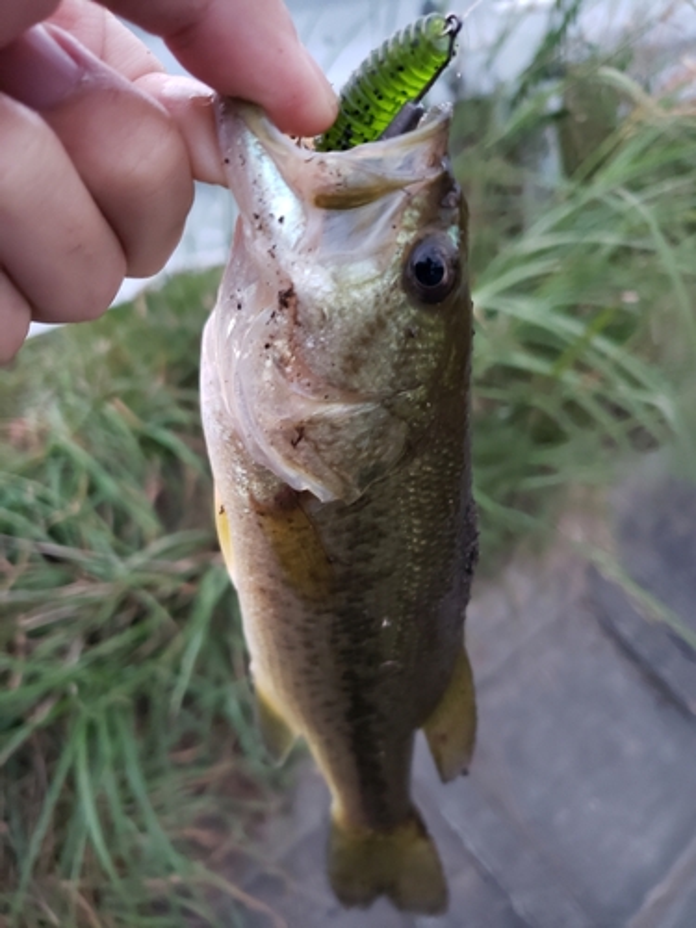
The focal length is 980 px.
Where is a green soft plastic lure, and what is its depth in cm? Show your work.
Pixel: (392, 82)
Edge pixels: (323, 151), (455, 15)
Size in pixels = sqrt((455 - 323)^2 + (151 - 15)^2) = 190 px
Real size: about 3.6 cm
Distance = focal length * real size / size in pixels = 980 * 3.6 / 190 = 18.6 cm
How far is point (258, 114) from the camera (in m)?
0.192
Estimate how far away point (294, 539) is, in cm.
23.3
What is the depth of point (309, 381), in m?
0.211
